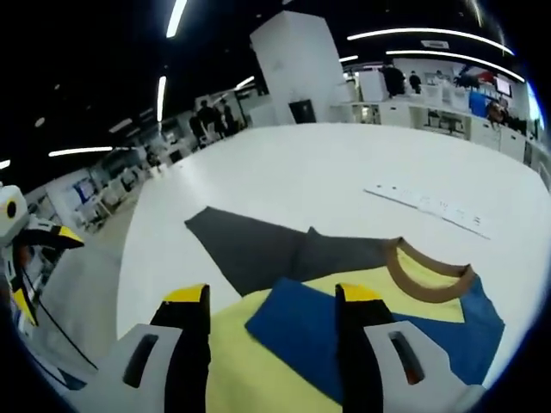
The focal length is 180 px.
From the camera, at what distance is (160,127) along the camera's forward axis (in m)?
4.219

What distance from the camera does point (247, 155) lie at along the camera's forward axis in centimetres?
84.5

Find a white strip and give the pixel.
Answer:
[430, 206]

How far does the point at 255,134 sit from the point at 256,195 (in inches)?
41.19

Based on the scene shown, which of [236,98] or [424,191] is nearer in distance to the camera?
[424,191]

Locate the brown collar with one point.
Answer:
[427, 268]

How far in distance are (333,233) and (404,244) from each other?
0.113 m

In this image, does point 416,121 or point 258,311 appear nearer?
point 258,311

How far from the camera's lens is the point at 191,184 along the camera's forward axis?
742 millimetres

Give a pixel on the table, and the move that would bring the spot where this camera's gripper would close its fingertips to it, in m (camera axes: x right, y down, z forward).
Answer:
[344, 164], offset (0.188, -0.172, 0.339)

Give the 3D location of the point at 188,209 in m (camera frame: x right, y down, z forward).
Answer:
(-0.255, 0.008, 0.520)

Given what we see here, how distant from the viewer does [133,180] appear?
433.5 centimetres

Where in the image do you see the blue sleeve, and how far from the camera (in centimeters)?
(302, 330), 16.0 centimeters

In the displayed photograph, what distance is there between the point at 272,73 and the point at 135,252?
334.9cm

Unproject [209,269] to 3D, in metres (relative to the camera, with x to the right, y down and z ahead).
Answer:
(-0.106, 0.106, 0.283)

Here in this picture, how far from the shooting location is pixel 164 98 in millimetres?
3700

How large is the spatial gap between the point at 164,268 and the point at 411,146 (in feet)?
2.549

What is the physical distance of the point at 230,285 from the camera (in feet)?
0.810

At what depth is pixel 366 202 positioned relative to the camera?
311 millimetres

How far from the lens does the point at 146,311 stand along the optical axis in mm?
225

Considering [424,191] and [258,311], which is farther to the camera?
[424,191]
